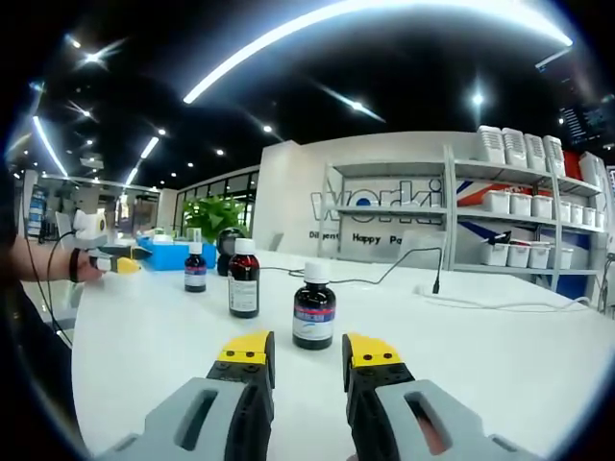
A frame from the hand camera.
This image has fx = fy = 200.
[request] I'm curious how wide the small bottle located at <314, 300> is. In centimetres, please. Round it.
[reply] Maybe 4 cm.
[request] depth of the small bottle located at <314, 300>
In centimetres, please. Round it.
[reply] 20 cm, roughly.
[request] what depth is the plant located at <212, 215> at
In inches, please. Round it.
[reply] The depth is 32 in.
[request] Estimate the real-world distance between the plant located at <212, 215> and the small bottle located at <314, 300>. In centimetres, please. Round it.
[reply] 78 cm
